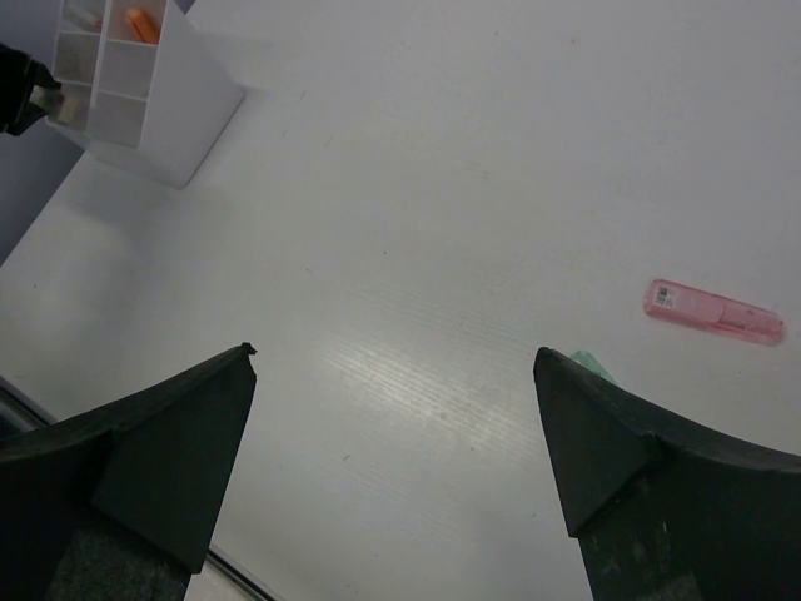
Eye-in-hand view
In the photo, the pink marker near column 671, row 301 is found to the right of the gripper.
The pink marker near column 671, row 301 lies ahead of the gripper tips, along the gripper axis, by 0.137 m.
